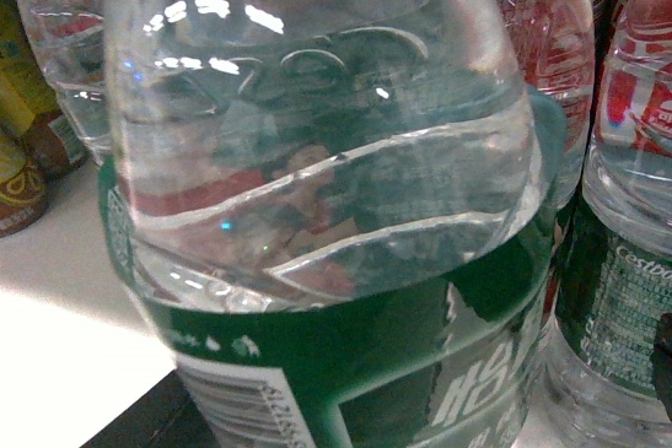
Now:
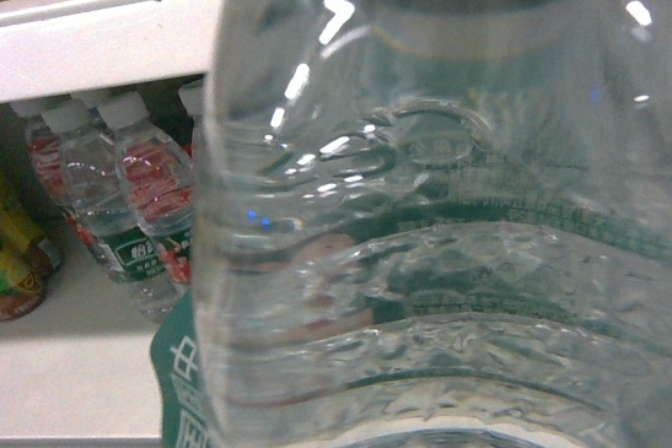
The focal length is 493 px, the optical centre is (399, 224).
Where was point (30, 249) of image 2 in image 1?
[34, 130]
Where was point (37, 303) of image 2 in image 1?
[30, 219]
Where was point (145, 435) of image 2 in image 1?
out of view
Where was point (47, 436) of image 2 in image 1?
out of view
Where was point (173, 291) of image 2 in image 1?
hidden
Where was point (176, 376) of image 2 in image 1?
moved
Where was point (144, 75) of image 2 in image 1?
out of view
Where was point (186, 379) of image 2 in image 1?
moved
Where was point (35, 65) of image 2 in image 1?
out of view
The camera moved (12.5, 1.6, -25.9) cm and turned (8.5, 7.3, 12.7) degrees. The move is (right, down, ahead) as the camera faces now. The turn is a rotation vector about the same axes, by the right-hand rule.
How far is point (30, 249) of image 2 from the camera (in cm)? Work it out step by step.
In image 1: (34, 130)
Lens distortion: small
Without the rotation = (34, 130) rotated by (-8.5, -7.3, -12.7) degrees = (-76, 296)
Disparity in x = -76 - 30 = -106 px
Pixels from centre = -76 - 399 = -475 px
Depth = (focal length * move right - pixels from centre * move ahead) / disparity = (493 * 12.5 - (-475) * (-25.9)) / (-106) = (6162.5 - 12302.5) / (-106) = -6140 / (-106) = 57.9 cm
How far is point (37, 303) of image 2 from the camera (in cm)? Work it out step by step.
In image 1: (30, 219)
Lens distortion: small
Without the rotation = (30, 219) rotated by (-8.5, -7.3, -12.7) degrees = (-71, 397)
Disparity in x = -71 - 37 = -108 px
Pixels from centre = -71 - 399 = -470 px
Depth = (focal length * move right - pixels from centre * move ahead) / disparity = (493 * 12.5 - (-470) * (-25.9)) / (-108) = (6162.5 - 12173) / (-108) = -6010.5 / (-108) = 55.7 cm
